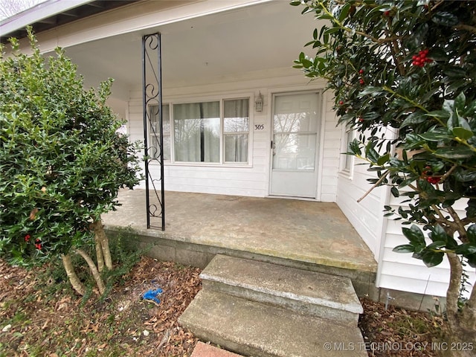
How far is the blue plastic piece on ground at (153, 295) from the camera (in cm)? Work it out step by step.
Endpoints: (141, 296), (159, 296)
Physical span ≈ 16.3 cm
Apparent span = 159 - 141 = 18 px
Focal length ≈ 190 px
Depth = focal length · physical span / apparent span = 190 · 16.3 / 18 = 172.1 cm
